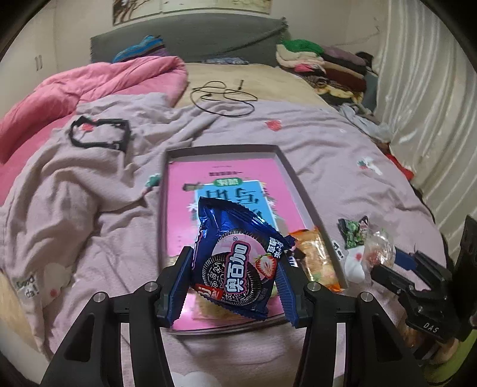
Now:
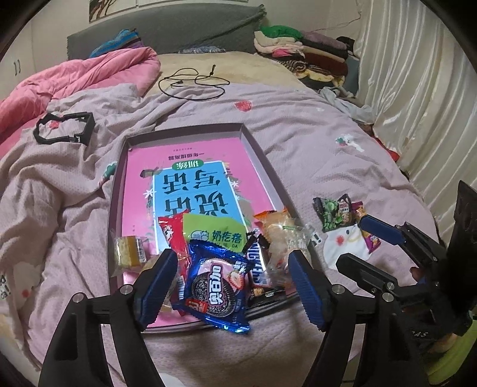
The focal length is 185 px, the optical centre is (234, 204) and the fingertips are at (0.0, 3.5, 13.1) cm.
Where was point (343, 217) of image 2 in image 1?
[362, 236]
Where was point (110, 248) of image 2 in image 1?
[161, 259]
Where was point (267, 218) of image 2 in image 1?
[301, 236]
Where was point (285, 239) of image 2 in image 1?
[316, 254]
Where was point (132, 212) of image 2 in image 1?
[176, 223]
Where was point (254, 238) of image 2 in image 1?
[290, 252]
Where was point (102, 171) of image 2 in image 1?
[143, 181]
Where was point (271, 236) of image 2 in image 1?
[304, 252]
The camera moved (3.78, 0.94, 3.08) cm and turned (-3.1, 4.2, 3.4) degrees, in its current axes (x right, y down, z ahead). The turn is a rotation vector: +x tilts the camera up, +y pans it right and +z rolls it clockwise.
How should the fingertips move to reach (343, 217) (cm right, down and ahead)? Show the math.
Match in image 1: (362, 236)
Lens distortion: too large to triangulate
Depth: about 24.3 cm
Right of the camera: about 16.4 cm
Down from the camera: about 2.0 cm
Offset = (right, down, depth) - fingertips = (16.4, 2.0, 24.3) - (0.0, 3.5, 13.1) = (16.4, -1.5, 11.2) cm
Is that point where the fingertips would close? no
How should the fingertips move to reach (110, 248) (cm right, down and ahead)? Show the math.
Match in image 1: (161, 259)
Lens distortion: too large to triangulate
Depth: about 16.9 cm
Right of the camera: about -14.0 cm
Down from the camera: about 5.0 cm
Offset = (right, down, depth) - fingertips = (-14.0, 5.0, 16.9) - (0.0, 3.5, 13.1) = (-14.0, 1.5, 3.8) cm
Is that point where the fingertips would close? no
